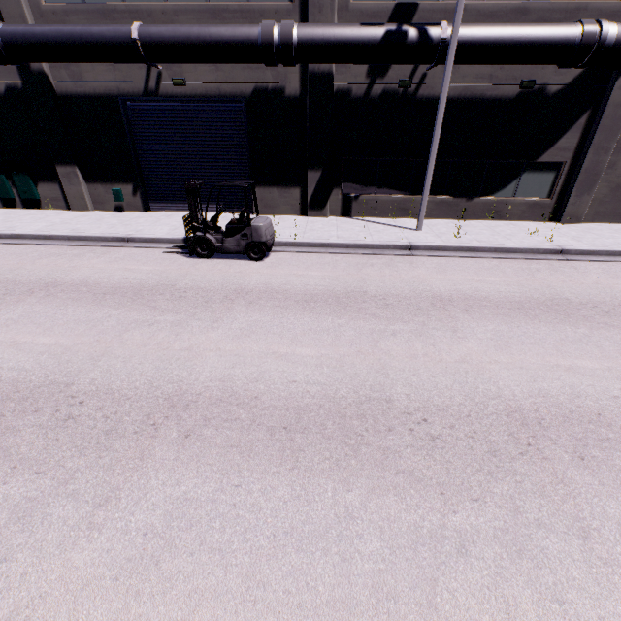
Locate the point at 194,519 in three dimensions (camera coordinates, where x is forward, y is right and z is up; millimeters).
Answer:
(3211, -1199, -2162)

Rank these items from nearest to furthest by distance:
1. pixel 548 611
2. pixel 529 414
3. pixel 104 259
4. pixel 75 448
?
pixel 548 611 → pixel 75 448 → pixel 529 414 → pixel 104 259

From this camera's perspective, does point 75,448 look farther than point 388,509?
Yes

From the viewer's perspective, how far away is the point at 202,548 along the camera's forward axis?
2986 mm

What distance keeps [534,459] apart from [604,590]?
50.8 inches

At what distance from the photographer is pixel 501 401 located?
185 inches

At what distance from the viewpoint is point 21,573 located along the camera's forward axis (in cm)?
280

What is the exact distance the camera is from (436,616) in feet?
8.47

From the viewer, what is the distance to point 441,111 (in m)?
10.2

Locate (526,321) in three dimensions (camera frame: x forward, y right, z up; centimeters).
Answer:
(677, 471, -24)

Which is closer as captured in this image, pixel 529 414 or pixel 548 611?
pixel 548 611

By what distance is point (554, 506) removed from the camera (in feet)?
11.1

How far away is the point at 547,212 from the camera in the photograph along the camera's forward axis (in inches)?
534

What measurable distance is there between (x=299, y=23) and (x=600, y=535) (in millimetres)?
13940

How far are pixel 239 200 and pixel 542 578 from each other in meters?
14.8

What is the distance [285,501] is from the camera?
3.38 metres

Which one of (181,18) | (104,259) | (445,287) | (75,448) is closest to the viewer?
(75,448)

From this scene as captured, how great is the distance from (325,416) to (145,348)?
11.9 ft

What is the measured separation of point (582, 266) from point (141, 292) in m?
13.0

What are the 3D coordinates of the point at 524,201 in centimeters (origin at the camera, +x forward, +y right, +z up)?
(1341, 924, 471)

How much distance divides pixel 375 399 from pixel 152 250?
928 cm

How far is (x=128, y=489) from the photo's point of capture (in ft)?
11.4
